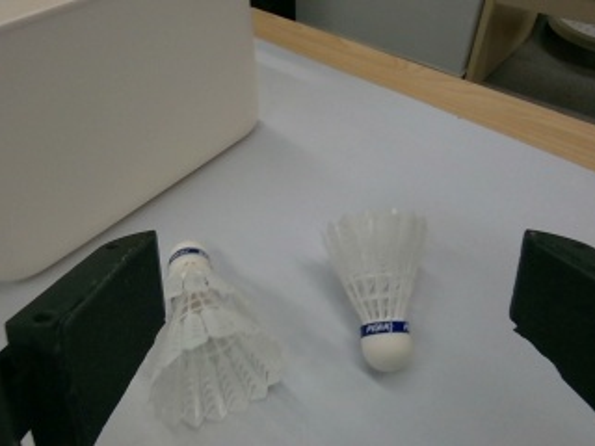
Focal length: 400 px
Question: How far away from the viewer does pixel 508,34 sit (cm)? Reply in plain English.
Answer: Measured from the camera, pixel 508,34 is 149.9 cm away.

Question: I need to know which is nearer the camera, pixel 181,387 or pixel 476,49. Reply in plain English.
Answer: Comparing how far pixel 181,387 and pixel 476,49 are from the camera, the nearer is pixel 181,387.

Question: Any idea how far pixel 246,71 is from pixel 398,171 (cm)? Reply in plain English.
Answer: The 3D distance between pixel 246,71 and pixel 398,171 comes to 14.1 cm.

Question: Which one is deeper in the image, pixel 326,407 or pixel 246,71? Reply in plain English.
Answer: In this photo, of pixel 246,71 and pixel 326,407, the more distant one is pixel 246,71.

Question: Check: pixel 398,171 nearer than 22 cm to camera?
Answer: nope

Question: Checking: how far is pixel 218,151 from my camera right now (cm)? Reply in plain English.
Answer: Looking through the camera, pixel 218,151 is about 32.9 cm away.

